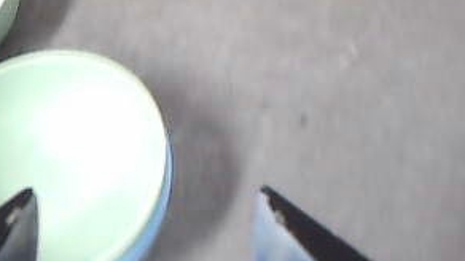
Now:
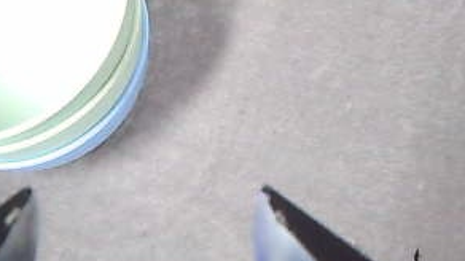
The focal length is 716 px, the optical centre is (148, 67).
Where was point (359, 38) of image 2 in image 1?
[380, 184]
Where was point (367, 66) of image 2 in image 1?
[389, 213]
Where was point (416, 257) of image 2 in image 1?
out of view
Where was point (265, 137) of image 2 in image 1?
out of view
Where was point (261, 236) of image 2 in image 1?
on the gripper
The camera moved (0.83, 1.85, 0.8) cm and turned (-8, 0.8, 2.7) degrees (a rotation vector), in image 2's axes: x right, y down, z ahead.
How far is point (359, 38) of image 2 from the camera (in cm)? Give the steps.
Same point in image 1: (380, 184)
Lens distortion: small
Without the rotation = (380, 184) rotated by (8, -0.8, -2.7) degrees = (369, 72)
Disparity in y = 72 - 38 = 34 px
Pixels from centre = 72 - 67 = 5 px
Depth = (focal length * move down - pixels from centre * move ahead) / disparity = (716 * 1.85 - 5 * 0.8) / 34 = (1324.6 - 4) / 34 = 1320.6 / 34 = 38.8 cm
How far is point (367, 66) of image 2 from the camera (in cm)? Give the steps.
Same point in image 1: (389, 213)
Lens distortion: small
Without the rotation = (389, 213) rotated by (8, -0.8, -2.7) degrees = (378, 100)
Disparity in y = 100 - 66 = 34 px
Pixels from centre = 100 - 67 = 33 px
Depth = (focal length * move down - pixels from centre * move ahead) / disparity = (716 * 1.85 - 33 * 0.8) / 34 = (1324.6 - 26.4) / 34 = 1298.2 / 34 = 38.2 cm
